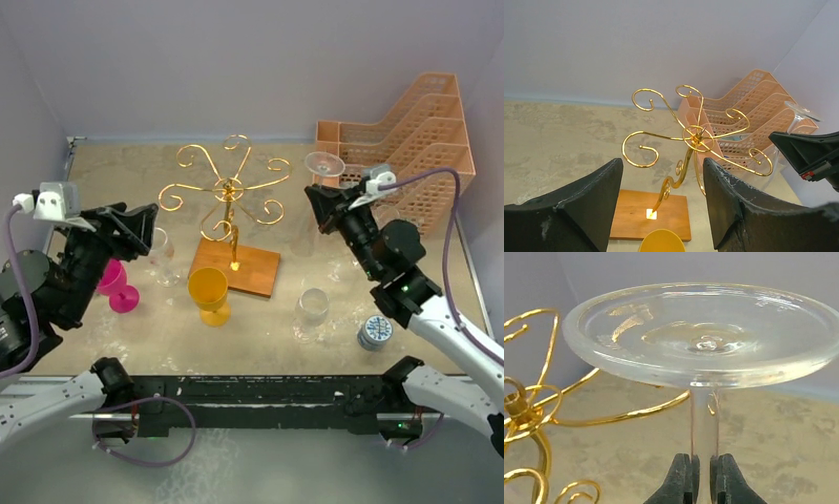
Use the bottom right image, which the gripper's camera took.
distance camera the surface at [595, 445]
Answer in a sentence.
I'd estimate 71 cm.
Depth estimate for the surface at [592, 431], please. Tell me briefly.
Depth: 75 cm.
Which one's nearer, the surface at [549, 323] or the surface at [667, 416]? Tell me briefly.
The surface at [667, 416], I think.
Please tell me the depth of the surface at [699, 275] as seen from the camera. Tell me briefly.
70 cm from the camera.
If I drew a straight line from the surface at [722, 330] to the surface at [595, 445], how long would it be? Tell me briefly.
About 64 cm apart.
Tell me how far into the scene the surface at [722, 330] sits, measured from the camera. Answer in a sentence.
The surface at [722, 330] sits about 10 cm away.
